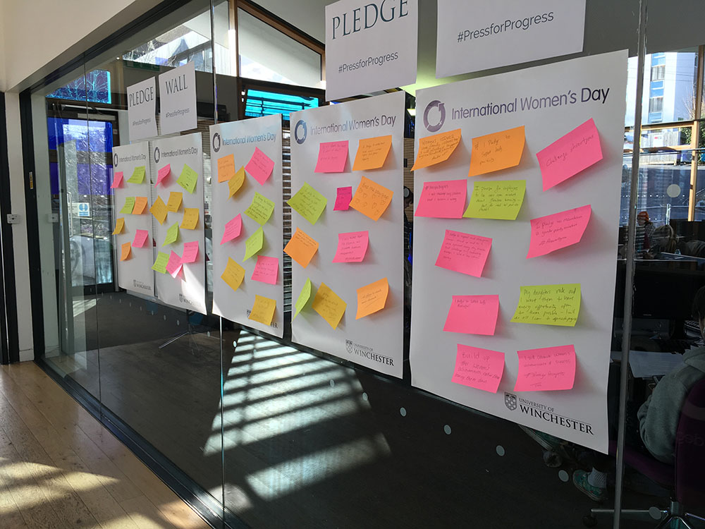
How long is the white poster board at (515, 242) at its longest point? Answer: ~0.59 m
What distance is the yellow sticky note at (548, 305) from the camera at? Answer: ~1.38 m
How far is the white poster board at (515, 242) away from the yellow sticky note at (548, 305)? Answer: ~0.12 m
